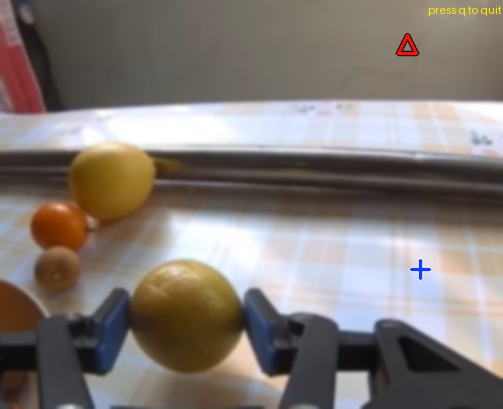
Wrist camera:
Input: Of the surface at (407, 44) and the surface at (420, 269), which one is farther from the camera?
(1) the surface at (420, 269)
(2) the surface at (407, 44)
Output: (2) the surface at (407, 44)
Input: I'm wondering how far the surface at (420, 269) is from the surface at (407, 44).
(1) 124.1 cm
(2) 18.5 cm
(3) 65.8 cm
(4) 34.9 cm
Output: (1) 124.1 cm
